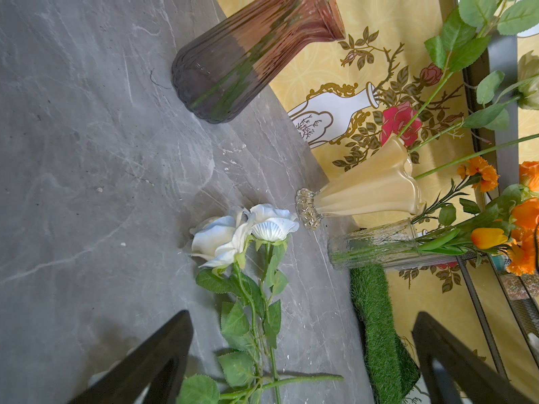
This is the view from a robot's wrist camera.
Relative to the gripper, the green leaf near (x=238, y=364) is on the left.
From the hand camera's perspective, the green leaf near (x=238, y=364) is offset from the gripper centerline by 18.1 centimeters down.
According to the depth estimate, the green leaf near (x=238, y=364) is 25.0 centimeters from the camera.
